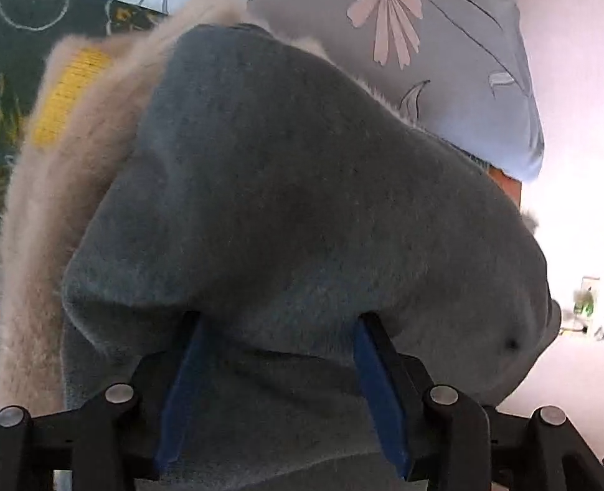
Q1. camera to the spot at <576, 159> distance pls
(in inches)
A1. 50.6in.

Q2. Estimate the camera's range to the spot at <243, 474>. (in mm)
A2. 109mm.

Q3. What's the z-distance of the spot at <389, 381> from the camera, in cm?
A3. 8.9cm.

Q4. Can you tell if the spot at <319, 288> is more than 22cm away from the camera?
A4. No.

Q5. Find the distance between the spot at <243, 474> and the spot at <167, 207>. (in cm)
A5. 8.8cm.

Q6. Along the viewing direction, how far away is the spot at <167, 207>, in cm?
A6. 9.7cm.

